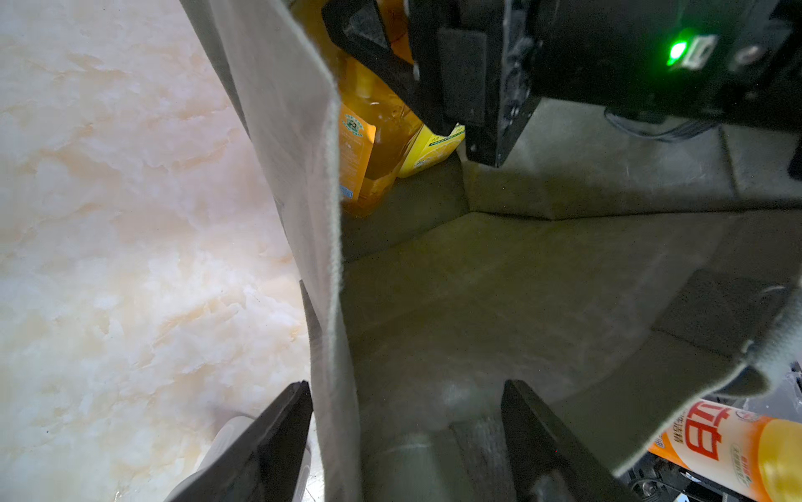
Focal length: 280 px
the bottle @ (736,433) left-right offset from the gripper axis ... 23.9 centimetres right
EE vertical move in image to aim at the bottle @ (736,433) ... down
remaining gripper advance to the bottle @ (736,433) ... 5.8 centimetres
